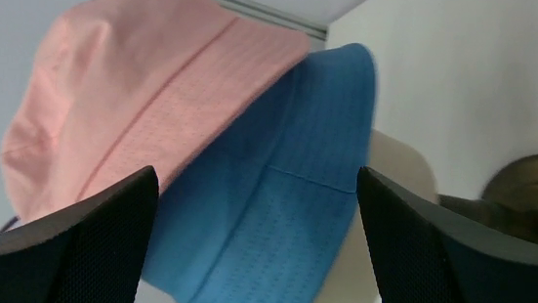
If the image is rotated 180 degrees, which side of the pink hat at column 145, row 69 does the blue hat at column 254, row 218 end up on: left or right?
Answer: left
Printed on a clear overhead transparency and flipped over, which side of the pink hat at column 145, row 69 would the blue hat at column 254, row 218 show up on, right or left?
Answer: left
